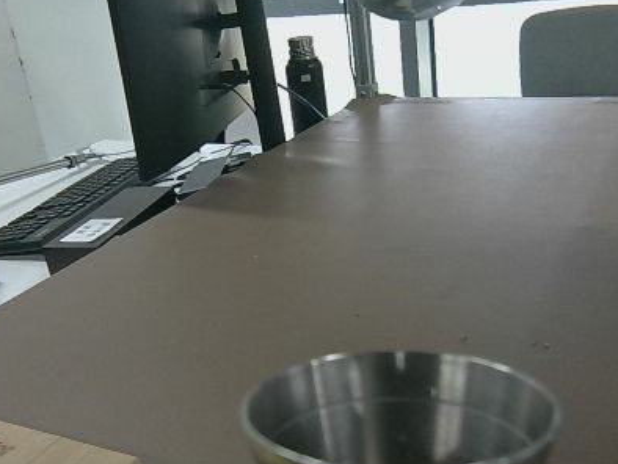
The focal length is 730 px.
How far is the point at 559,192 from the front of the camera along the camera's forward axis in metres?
0.816

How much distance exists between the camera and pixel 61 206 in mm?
1225

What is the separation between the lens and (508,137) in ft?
3.430

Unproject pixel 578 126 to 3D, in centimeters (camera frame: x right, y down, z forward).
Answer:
(39.2, -15.4, 105.6)

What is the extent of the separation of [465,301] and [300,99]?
2.504 ft

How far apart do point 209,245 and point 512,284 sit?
327 mm

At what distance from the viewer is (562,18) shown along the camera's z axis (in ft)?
6.697

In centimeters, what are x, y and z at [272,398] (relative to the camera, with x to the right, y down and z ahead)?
(-1.3, 6.1, 26.4)

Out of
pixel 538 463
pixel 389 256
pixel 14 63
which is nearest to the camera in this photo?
pixel 538 463

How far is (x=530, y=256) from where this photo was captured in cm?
67.0

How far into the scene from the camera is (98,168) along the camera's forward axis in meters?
1.479

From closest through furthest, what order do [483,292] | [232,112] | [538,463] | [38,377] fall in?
[538,463], [38,377], [483,292], [232,112]

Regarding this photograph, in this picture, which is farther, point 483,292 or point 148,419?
point 483,292

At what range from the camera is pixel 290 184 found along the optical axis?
95.0cm

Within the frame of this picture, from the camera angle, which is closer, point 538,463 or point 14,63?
point 538,463

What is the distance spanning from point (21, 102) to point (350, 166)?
164.6 cm

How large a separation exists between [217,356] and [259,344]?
3.5cm

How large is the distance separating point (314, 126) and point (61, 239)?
467mm

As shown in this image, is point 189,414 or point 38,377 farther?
point 38,377

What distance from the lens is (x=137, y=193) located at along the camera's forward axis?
111.8 centimetres

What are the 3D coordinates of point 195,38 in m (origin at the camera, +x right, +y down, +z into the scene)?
(-0.161, -0.275, 1.055)

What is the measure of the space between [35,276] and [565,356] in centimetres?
76.7

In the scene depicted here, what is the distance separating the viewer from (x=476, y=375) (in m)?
0.254
